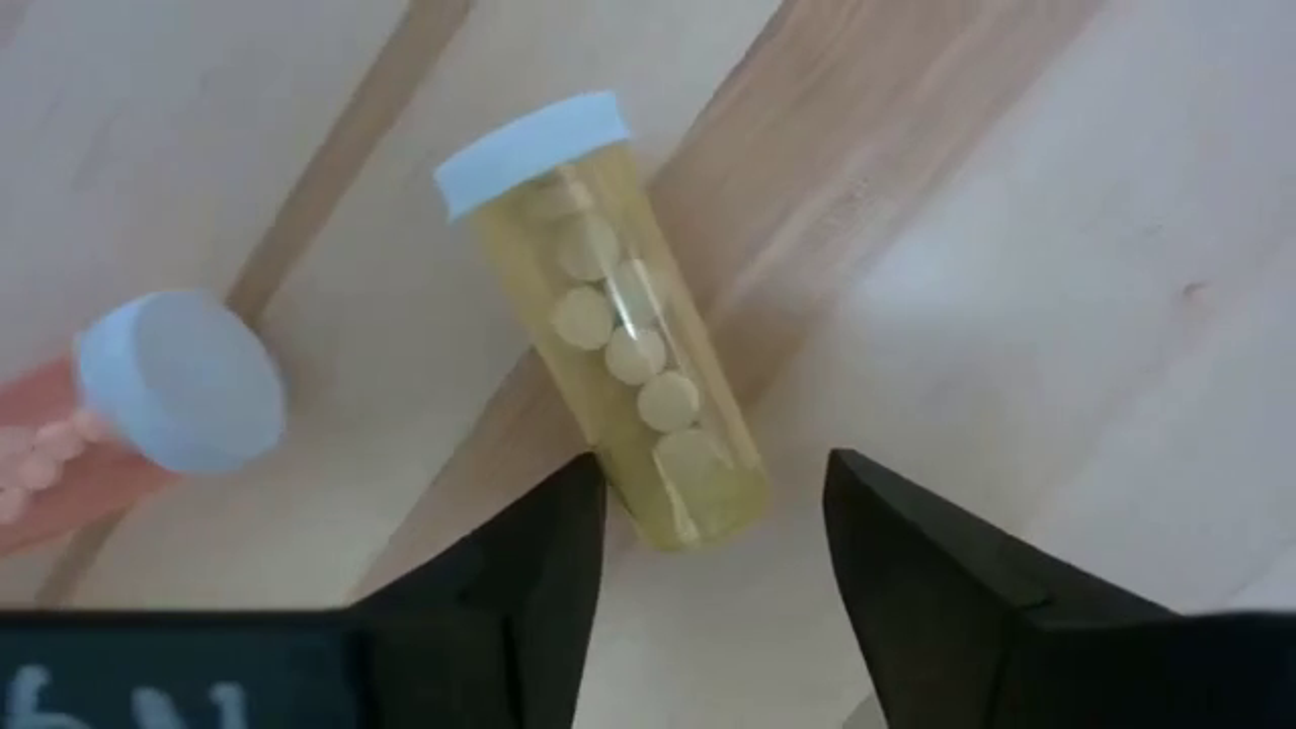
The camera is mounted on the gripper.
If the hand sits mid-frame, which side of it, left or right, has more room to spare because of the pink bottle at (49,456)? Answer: right
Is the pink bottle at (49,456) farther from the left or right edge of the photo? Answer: right
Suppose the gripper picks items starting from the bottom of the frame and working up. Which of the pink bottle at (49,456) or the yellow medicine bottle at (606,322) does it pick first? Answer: the pink bottle
